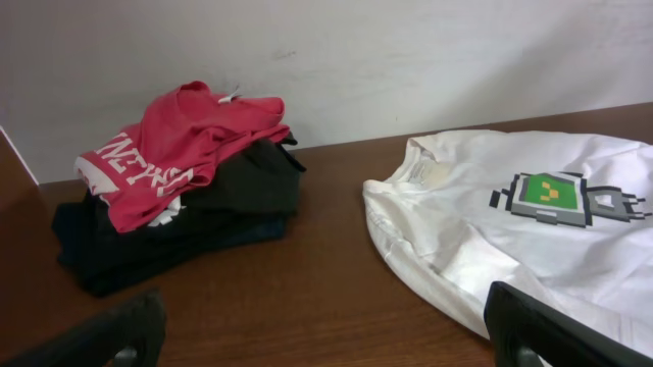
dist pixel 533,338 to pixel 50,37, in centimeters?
72.2 centimeters

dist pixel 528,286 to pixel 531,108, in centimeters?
45.9 centimeters

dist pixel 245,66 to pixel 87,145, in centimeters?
34.0 centimeters

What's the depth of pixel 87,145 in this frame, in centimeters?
61.5 centimeters

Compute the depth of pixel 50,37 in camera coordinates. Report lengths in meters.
0.527 meters

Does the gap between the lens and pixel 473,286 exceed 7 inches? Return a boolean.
true

